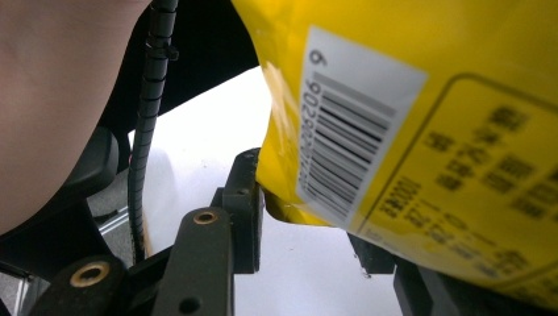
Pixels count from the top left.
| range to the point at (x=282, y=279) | 0.199 m |
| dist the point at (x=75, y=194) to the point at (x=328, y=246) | 0.197 m |
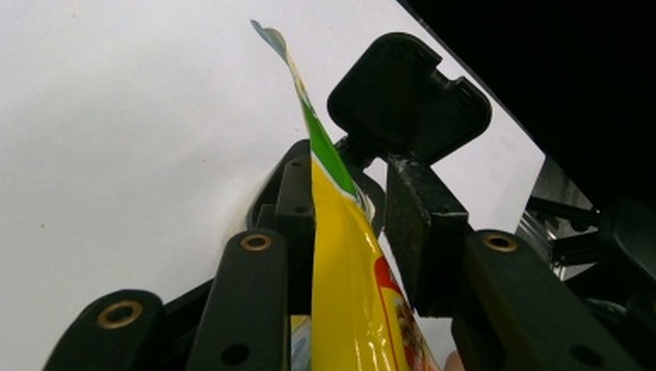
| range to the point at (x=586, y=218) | 1.255 m |
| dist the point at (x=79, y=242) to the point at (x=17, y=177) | 0.054 m |
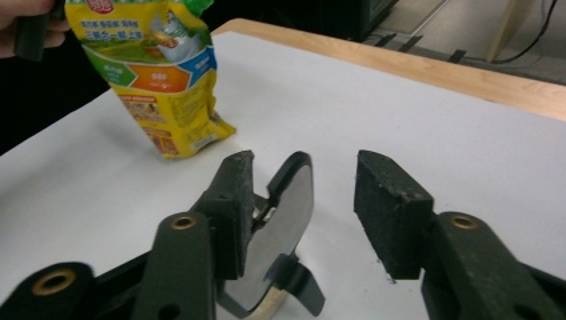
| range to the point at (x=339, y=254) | 0.254 m |
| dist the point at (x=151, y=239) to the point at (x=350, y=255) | 0.204 m |
